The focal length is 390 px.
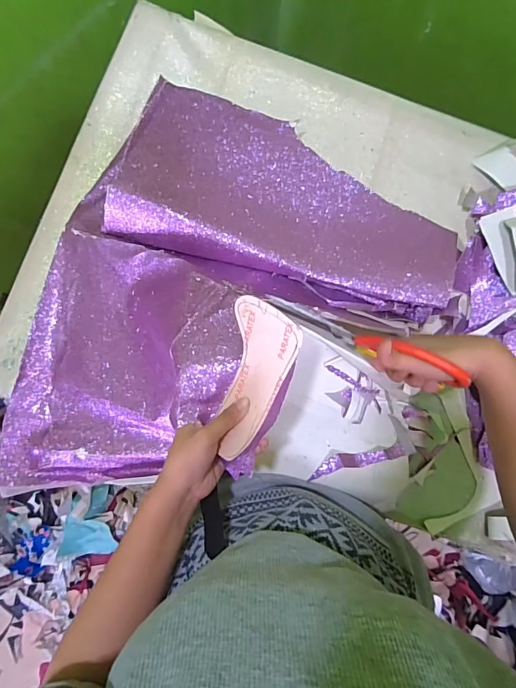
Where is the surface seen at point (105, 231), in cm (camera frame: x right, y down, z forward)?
(-19.4, -14.3, 50.2)

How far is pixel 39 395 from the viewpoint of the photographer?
0.517 meters

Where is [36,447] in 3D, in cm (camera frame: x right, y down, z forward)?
(-28.7, 13.5, 51.0)

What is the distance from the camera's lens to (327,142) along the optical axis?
59.8cm

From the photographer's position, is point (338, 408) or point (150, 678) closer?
point (150, 678)

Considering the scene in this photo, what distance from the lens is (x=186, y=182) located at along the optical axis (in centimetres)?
49.1

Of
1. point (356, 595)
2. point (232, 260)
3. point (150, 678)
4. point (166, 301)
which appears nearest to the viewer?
point (150, 678)

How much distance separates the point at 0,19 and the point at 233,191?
0.486 m

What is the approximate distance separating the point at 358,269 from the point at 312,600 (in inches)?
15.18

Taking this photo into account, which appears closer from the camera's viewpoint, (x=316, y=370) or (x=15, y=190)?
(x=316, y=370)

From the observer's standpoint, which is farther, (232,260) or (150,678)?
(232,260)

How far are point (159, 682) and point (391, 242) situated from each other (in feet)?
1.699

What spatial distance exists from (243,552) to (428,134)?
2.085 ft

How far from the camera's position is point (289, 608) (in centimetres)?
25.8

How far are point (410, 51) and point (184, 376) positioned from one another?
44.12 inches

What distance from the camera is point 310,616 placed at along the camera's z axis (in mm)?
253

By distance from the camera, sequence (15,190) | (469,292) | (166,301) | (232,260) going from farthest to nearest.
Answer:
1. (15,190)
2. (469,292)
3. (232,260)
4. (166,301)

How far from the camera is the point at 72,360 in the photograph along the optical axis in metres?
0.524

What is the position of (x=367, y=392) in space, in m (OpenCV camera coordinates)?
(0.152, 0.068, 0.547)

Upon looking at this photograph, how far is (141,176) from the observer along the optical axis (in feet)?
1.559

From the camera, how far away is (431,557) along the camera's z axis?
1249 millimetres

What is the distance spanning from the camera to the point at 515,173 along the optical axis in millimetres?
591

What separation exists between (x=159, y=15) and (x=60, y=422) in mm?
611
